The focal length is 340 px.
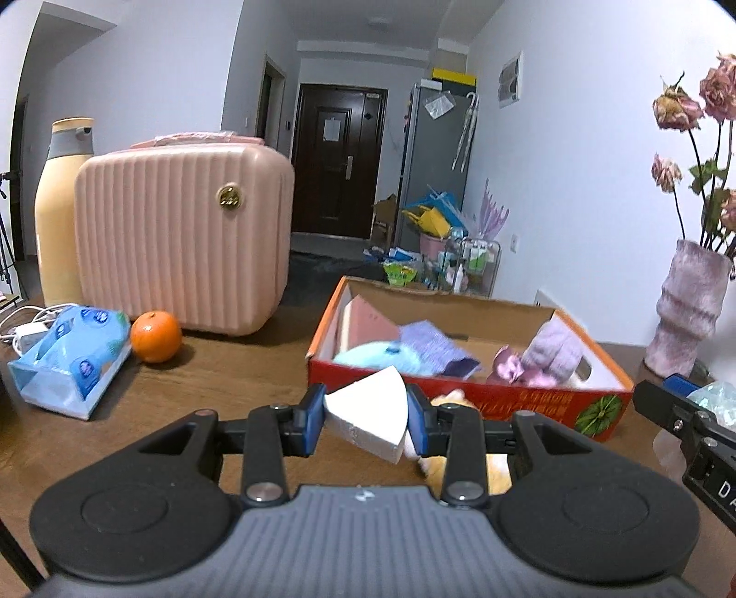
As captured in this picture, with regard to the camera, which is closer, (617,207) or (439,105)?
(617,207)

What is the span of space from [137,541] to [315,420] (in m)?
0.078

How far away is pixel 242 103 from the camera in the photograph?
2410 millimetres

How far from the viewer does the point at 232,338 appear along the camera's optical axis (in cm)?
41.5

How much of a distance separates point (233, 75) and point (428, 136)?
167.0 centimetres

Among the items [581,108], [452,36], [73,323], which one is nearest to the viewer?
[73,323]

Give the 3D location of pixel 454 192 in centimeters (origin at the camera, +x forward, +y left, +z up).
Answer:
(276.6, -75.0, 97.7)

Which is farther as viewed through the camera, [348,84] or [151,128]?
[348,84]

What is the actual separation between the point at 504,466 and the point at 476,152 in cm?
274.1

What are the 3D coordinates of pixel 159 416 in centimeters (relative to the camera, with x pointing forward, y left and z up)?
(26.4, 19.0, -10.1)

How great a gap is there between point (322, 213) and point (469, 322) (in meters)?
4.354

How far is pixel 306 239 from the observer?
443.9 centimetres

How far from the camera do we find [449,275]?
2.110 metres

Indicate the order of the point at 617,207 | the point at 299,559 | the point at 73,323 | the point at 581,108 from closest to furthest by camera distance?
1. the point at 299,559
2. the point at 73,323
3. the point at 617,207
4. the point at 581,108

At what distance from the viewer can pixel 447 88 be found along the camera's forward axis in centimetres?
248.3

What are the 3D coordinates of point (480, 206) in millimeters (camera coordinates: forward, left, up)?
(2311, -819, 724)

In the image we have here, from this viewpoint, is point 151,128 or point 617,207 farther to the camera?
point 151,128

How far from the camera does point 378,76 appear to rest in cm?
379.3

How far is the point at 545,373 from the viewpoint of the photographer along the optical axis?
0.992ft

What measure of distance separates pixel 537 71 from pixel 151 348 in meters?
2.031

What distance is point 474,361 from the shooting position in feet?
1.155

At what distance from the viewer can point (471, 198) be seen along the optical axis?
254.9cm

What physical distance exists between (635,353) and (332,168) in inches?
172.67
